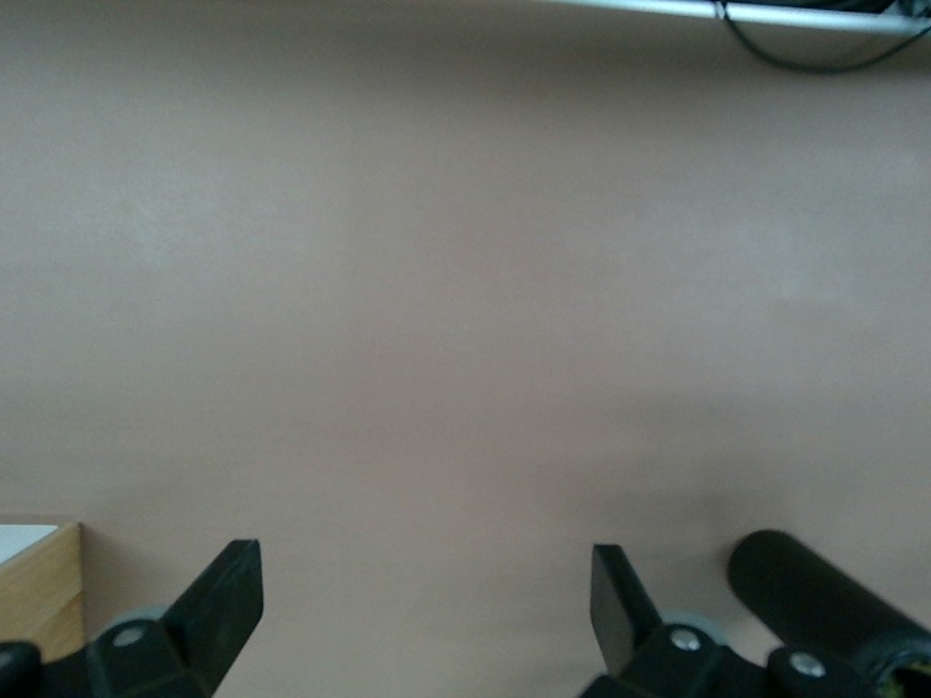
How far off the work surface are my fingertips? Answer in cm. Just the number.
42.2

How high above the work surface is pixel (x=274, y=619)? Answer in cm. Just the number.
0.0

